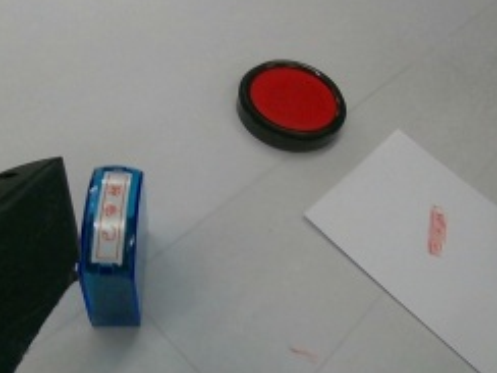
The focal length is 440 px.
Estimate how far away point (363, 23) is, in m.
0.355
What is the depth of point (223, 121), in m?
0.269
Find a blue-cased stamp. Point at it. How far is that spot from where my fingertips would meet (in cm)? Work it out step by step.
Where the fingertips would meet: at (280, 199), depth ≈ 10.8 cm
Blue-cased stamp: at (113, 261), depth ≈ 15.3 cm
Ahead = object depth - fingertip depth = 15.3 - 10.8 = 4.5 cm
Right of the fingertips ≈ -5.6 cm
Down from the fingertips ≈ 2.0 cm
Straight-line distance = √(ahead² + right² + down²) = √(4.5² + (-5.6)² + 2.0²) = 7.5 cm
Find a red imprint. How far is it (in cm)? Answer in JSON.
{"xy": [436, 217], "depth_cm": 26.3}
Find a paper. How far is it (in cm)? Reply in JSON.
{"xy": [402, 215], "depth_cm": 25.8}
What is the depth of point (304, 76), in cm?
28.8
